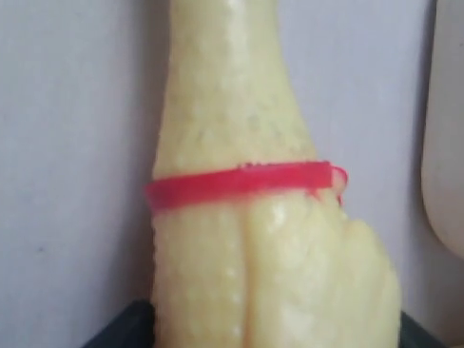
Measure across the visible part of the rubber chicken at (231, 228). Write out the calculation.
True span ~ 4.9 cm
Edge pixels: (153, 225), (375, 236)
Apparent span = sqrt((375 - 153)**2 + (236 - 225)**2) = 222 px
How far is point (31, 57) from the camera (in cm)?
11.4
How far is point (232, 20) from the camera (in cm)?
10.3
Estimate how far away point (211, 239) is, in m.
0.09
